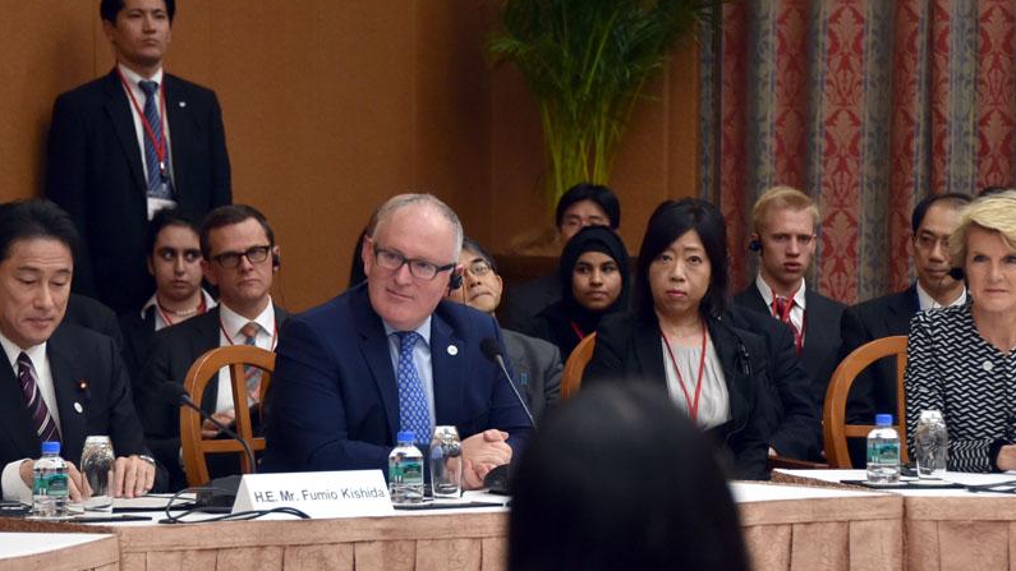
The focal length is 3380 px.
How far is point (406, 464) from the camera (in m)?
6.578
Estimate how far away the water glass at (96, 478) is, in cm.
685.2
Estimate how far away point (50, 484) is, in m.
6.371
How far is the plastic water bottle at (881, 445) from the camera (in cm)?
690.6
